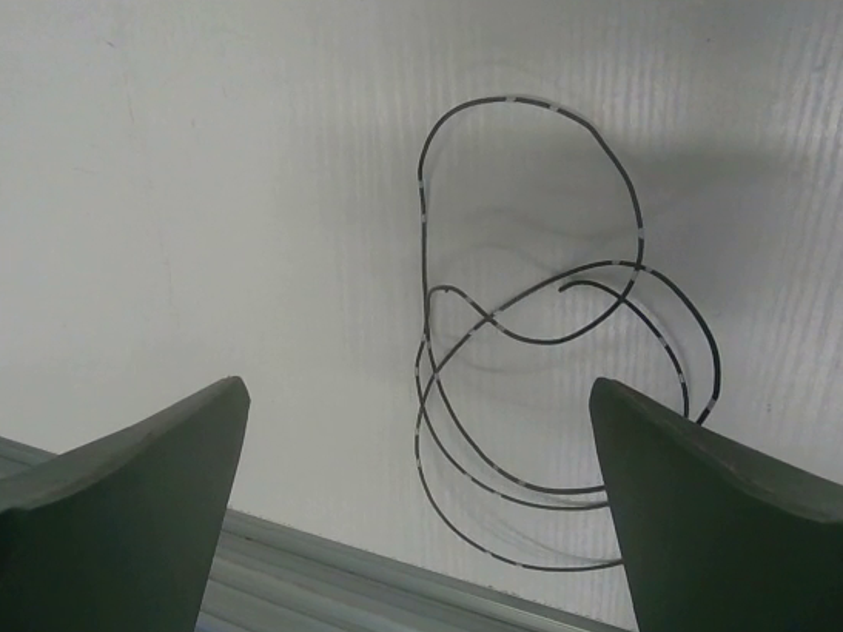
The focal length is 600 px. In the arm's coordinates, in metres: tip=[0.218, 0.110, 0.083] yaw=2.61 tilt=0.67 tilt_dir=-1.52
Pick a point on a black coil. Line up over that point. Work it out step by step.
Black coil: pixel (534, 341)
Where the gripper would land: (501, 316)
Offset right in the picture ≈ 0.012 m
Offset up in the picture ≈ -0.008 m
Picture right, in the arm's axes = (cos(yaw), sin(yaw)) = (cos(2.61), sin(2.61)) = (-0.862, 0.507)
Picture up, in the arm's axes = (-sin(yaw), cos(yaw)) = (-0.507, -0.862)
Move = offset right · picture right + offset up · picture up = 0.012 · (-0.862, 0.507) + (-0.008) · (-0.507, -0.862) = (-0.006, 0.013) m
New position = tip + move = (0.218, 0.110) + (-0.006, 0.013) = (0.212, 0.123) m
Distance to move = √((-0.006)² + 0.013²) = 0.014 m
Lined up already (within 0.02 m)? 0.014 < 0.02, so yes
